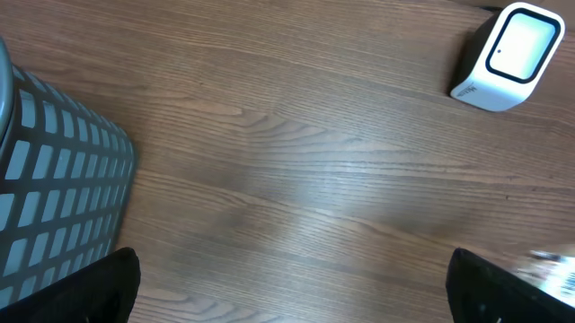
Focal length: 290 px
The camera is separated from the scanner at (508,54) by 390 mm.
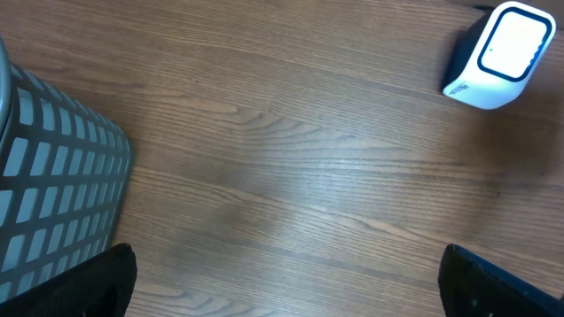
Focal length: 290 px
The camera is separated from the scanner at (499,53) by 389 mm.
